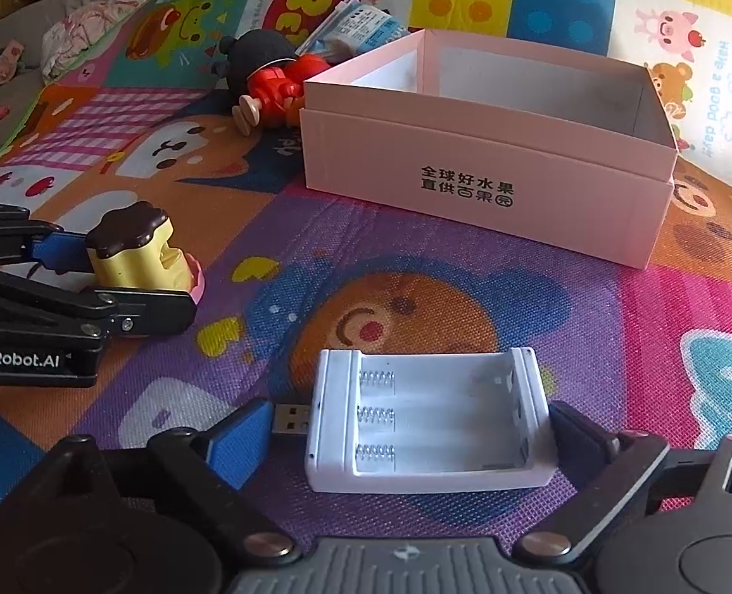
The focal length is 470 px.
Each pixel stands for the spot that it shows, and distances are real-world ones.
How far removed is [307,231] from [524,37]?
0.31 meters

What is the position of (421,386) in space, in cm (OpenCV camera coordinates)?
(1.6, 2.7, 13.9)

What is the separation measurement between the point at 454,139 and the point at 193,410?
0.554 ft

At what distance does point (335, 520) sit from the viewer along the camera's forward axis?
5.08 inches

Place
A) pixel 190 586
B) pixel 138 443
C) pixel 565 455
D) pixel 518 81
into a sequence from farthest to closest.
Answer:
pixel 518 81, pixel 138 443, pixel 565 455, pixel 190 586

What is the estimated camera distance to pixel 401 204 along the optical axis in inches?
10.15

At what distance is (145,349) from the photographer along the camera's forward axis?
18.7cm

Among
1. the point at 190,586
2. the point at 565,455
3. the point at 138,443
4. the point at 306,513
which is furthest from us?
the point at 138,443

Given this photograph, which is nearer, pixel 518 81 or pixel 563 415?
pixel 563 415

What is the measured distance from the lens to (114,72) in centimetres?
51.3

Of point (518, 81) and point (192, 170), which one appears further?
point (518, 81)

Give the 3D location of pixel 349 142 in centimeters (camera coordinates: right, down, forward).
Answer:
(-1.0, -8.4, 24.8)

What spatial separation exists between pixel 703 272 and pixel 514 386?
0.541ft

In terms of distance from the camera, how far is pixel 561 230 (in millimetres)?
223

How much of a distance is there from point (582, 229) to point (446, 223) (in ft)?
0.24

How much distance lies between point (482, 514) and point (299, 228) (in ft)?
0.58

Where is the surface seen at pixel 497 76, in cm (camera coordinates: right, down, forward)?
(10.8, -18.8, 35.9)

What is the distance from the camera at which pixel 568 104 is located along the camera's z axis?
1.129 feet

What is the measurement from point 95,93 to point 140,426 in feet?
1.81

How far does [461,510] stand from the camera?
12.4 cm

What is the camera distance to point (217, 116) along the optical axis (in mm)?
402

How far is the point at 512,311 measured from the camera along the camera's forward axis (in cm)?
19.8

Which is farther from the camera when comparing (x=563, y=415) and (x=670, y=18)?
(x=670, y=18)
